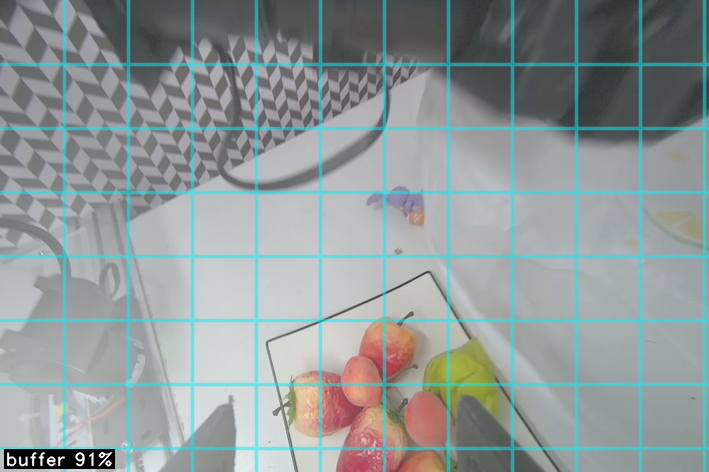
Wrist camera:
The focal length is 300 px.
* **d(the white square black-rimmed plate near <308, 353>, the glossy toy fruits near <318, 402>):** 0.078 m
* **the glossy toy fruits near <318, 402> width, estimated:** 0.056 m
